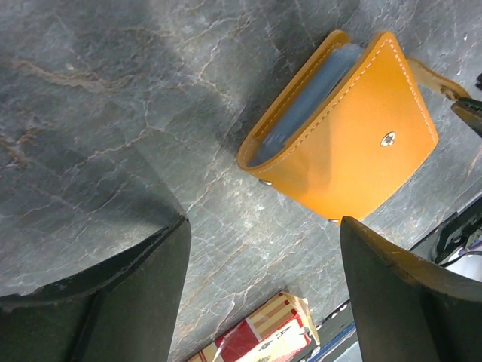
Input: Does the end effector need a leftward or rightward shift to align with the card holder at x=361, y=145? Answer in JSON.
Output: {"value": "right"}
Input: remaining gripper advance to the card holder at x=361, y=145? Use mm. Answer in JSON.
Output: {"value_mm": 28}
